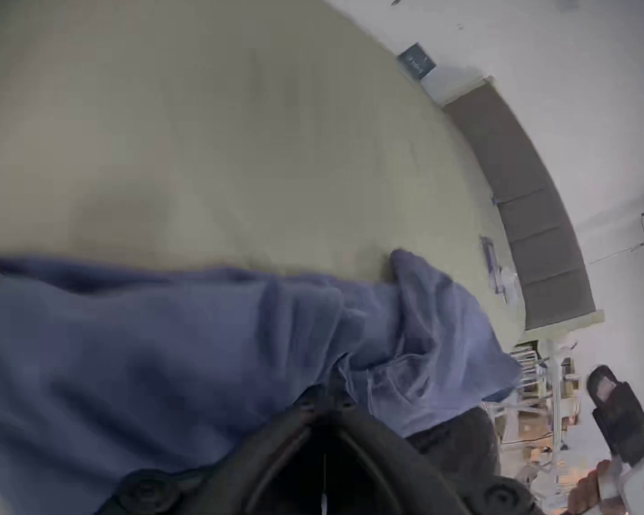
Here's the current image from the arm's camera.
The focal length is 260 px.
The estimated depth of pixel (x=450, y=339) from the camera is 7.5 inches.
The estimated depth of pixel (x=250, y=73) from the camera is 7.3 inches.
The estimated depth of pixel (x=352, y=240) from the camera is 8.3 inches.
